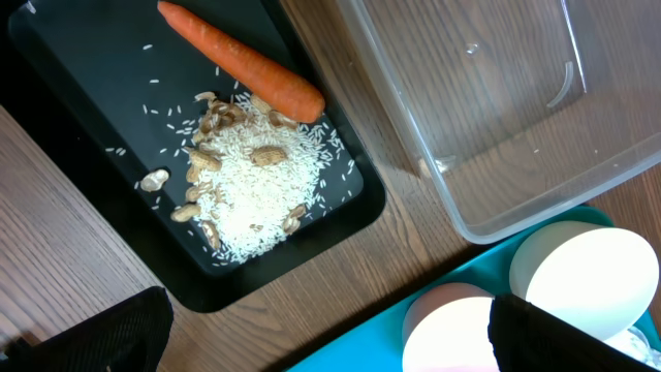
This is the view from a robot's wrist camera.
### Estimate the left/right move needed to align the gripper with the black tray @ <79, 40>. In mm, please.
183 millimeters left

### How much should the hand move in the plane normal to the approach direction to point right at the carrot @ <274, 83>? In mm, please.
40 millimeters left, then 34 millimeters up

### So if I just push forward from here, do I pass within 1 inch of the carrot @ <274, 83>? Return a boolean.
false

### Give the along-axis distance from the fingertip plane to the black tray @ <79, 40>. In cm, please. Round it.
19 centimeters

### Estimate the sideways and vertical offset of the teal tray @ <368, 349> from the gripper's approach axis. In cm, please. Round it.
4 centimeters right, then 23 centimeters down

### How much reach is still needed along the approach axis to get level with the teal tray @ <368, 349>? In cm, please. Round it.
16 centimeters

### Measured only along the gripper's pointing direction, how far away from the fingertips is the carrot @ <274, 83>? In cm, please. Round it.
17 centimeters

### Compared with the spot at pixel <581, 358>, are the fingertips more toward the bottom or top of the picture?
top

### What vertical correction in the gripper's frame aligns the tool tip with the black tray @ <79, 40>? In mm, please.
62 millimeters up

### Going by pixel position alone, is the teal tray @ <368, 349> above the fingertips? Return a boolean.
false

